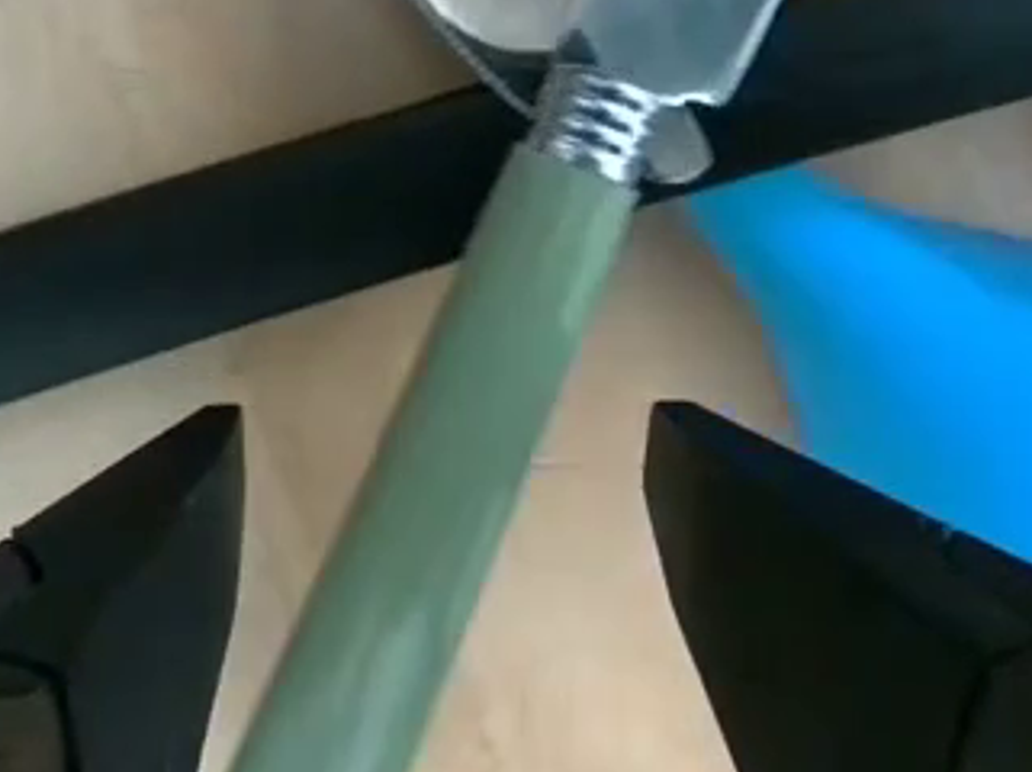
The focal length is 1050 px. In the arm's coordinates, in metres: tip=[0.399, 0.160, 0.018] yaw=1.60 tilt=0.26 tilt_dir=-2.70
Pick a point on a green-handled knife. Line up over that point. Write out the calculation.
Green-handled knife: pixel (442, 403)
Where the gripper would land: (470, 458)
Error right in the picture ≈ -0.002 m
Error up in the picture ≈ 0.008 m
Picture right, in the arm's axes = (cos(yaw), sin(yaw)) = (cos(1.60), sin(1.60)) = (-0.029, 1.000)
Picture up, in the arm's axes = (-sin(yaw), cos(yaw)) = (-1.000, -0.029)
Move = error right × picture right + error up × picture up = -0.002 × (-0.029, 1.000) + 0.008 × (-1.000, -0.029) = (-0.008, -0.002) m
Goal = tip + move = (0.399, 0.160) + (-0.008, -0.002) = (0.391, 0.158) m
Length of the move = √((-0.008)² + (-0.002)²) = 0.008 m
Already lined up (within 0.02 m)? 0.008 < 0.02, so yes
